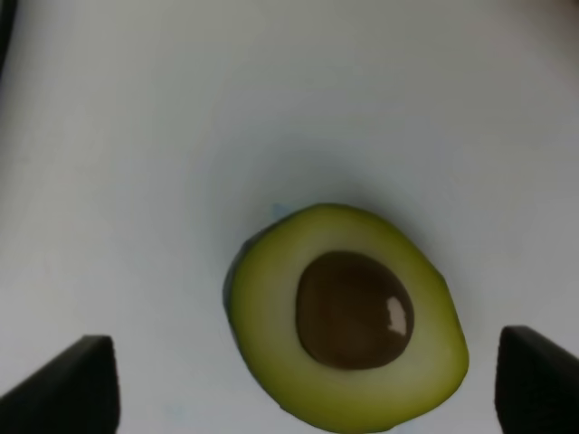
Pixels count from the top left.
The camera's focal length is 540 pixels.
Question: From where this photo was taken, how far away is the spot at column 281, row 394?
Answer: Roughly 157 millimetres

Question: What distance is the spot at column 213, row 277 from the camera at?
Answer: Roughly 190 millimetres

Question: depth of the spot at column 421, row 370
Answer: Roughly 174 millimetres

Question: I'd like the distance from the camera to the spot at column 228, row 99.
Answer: Roughly 177 millimetres

